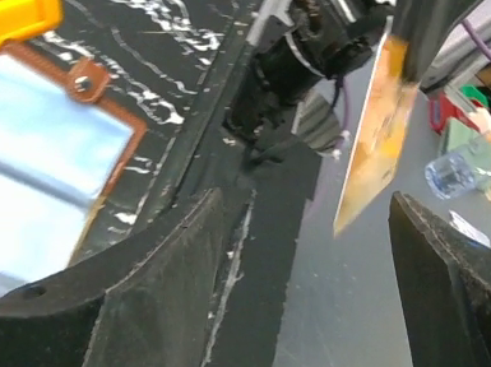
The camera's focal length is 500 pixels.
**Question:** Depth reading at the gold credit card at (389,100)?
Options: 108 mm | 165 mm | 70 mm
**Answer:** 165 mm

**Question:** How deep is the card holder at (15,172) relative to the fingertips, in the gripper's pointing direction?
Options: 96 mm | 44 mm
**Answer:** 96 mm

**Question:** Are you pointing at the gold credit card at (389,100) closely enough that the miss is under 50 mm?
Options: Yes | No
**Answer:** Yes

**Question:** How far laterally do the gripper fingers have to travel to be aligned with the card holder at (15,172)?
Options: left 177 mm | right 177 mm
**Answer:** left 177 mm

